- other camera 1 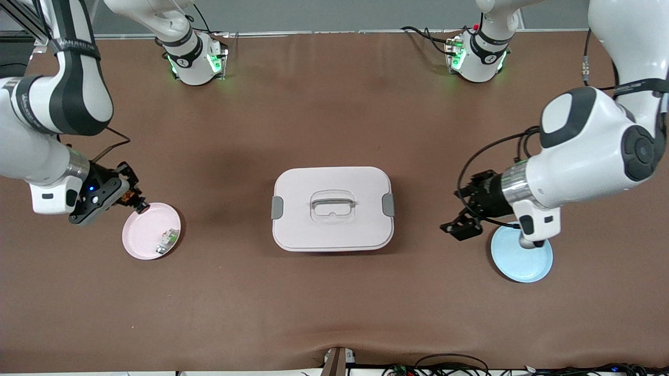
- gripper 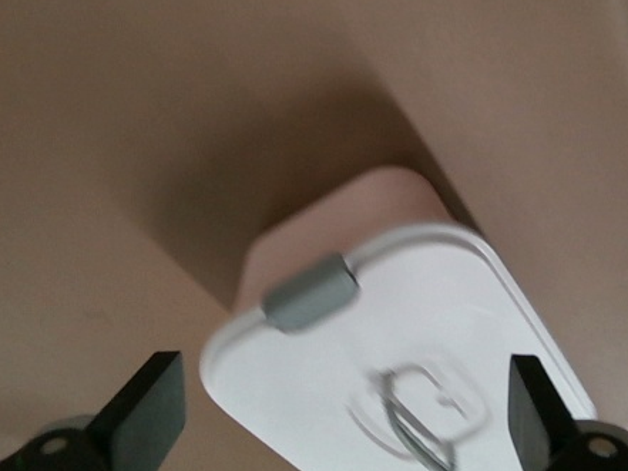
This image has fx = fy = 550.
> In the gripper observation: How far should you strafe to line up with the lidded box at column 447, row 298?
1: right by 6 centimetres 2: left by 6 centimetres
1
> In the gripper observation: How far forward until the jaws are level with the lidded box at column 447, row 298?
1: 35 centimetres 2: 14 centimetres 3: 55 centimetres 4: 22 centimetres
4
